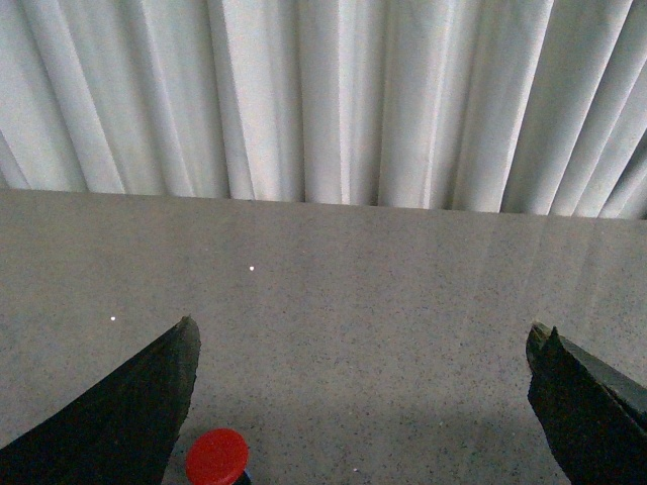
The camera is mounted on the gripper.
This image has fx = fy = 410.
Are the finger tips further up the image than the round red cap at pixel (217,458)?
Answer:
yes
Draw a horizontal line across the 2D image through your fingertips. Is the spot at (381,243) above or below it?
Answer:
above
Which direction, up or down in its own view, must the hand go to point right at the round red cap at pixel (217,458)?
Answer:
down
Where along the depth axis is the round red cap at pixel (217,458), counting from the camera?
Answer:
around 247 millimeters
